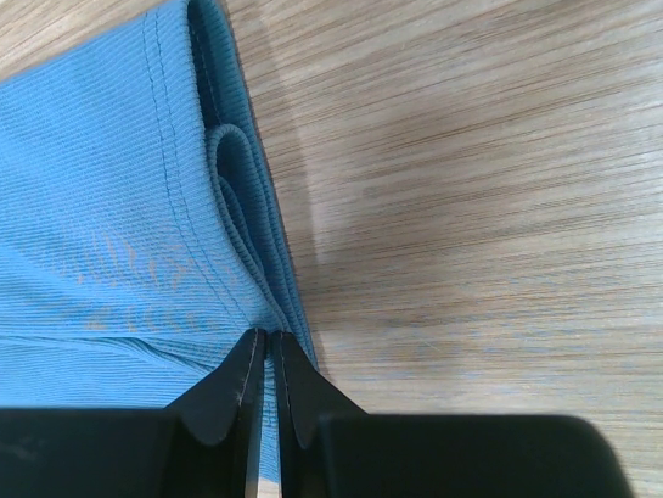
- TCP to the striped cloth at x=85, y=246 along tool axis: 0.039 m
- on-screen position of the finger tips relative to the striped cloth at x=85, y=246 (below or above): below
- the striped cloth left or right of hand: left
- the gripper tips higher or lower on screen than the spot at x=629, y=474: higher
